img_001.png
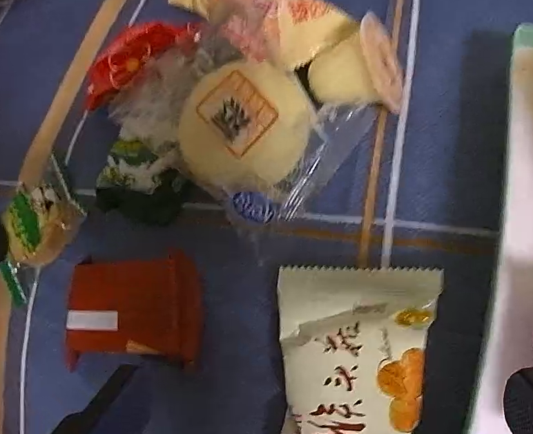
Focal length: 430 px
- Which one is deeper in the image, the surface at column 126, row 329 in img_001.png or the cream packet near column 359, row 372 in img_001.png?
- The surface at column 126, row 329 in img_001.png
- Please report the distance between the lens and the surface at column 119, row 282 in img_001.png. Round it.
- Around 18 cm
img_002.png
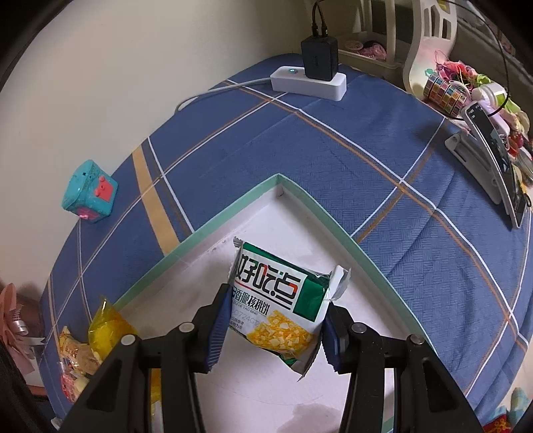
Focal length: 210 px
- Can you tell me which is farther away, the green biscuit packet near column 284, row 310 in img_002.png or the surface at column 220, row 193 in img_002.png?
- The surface at column 220, row 193 in img_002.png
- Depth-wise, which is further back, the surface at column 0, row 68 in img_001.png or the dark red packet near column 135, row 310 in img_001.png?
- The surface at column 0, row 68 in img_001.png
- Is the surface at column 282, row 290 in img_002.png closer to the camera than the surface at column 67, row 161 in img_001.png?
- Yes
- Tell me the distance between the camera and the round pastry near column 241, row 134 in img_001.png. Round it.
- Around 16 cm
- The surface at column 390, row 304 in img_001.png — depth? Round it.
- Around 16 cm
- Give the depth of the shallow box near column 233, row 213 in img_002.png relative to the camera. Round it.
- Around 18 cm
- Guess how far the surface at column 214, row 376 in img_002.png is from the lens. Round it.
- Around 14 cm
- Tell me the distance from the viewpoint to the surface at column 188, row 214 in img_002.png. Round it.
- Around 21 cm
